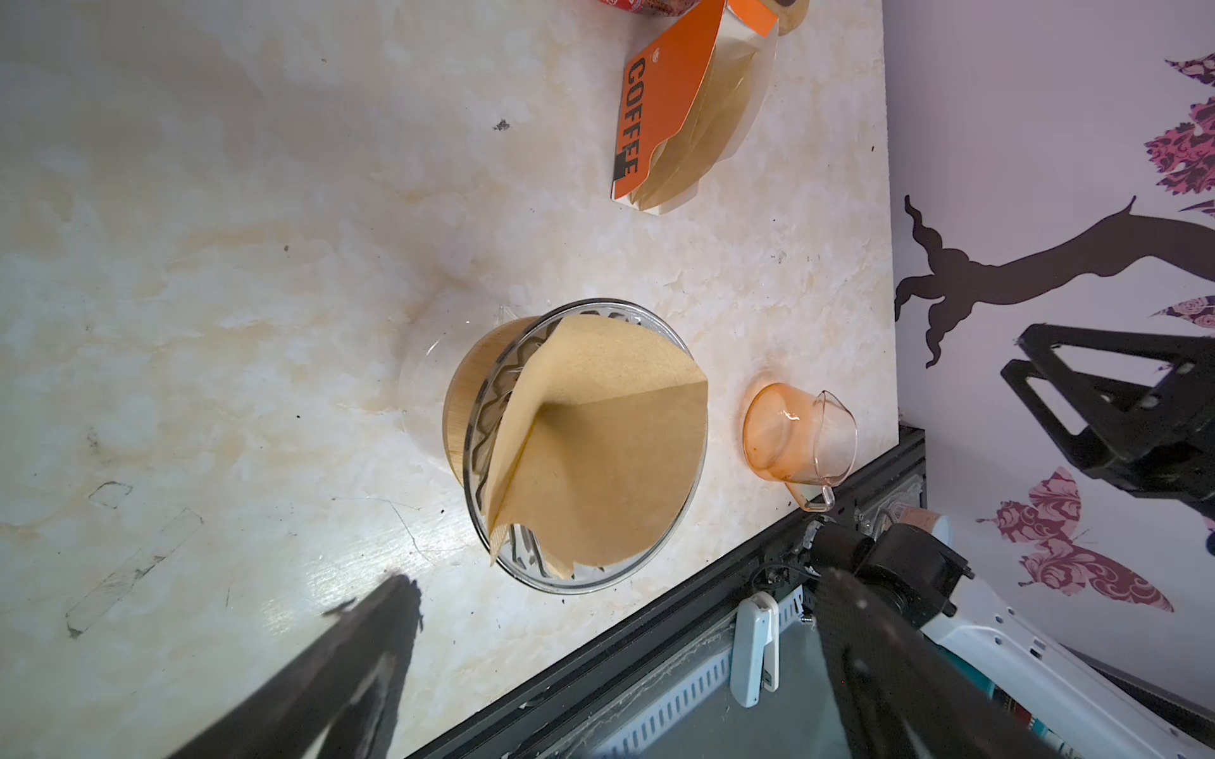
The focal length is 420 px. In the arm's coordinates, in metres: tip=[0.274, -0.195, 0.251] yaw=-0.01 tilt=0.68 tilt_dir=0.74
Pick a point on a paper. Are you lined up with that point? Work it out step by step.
Paper: at (605, 420)
Going straight down, the gripper lands at: (525, 522)
Error right in the image ~ 0.060 m
Error up in the image ~ 0.021 m
Image right, in the arm's axes = (cos(yaw), sin(yaw)) = (cos(-0.01), sin(-0.01)) = (1.000, -0.010)
Image up, in the arm's axes = (-sin(yaw), cos(yaw)) = (0.010, 1.000)
Move = error right * image right + error up * image up = 0.060 * (1.000, -0.010) + 0.021 * (0.010, 1.000) = (0.060, 0.020) m
New position = tip + move = (0.274, -0.195) + (0.060, 0.020) = (0.334, -0.175) m
Length of the move = sqrt(0.060**2 + 0.020**2) = 0.063 m
Lined up (within 0.02 m)? 0.063 >= 0.02, so no
